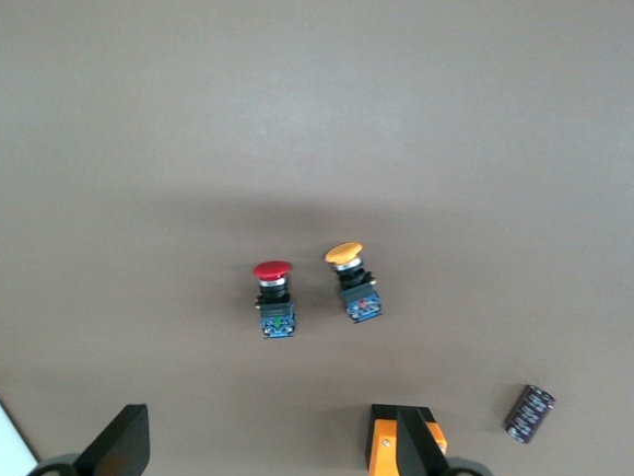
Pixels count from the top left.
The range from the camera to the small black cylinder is forty-eight centimetres.
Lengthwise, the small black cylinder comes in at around seven centimetres.
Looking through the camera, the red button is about forty-five centimetres away.
